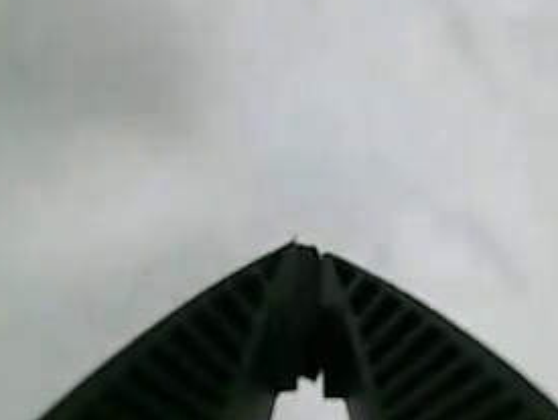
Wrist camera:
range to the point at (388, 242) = 161 mm
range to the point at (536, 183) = 152 mm
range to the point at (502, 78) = 143 mm
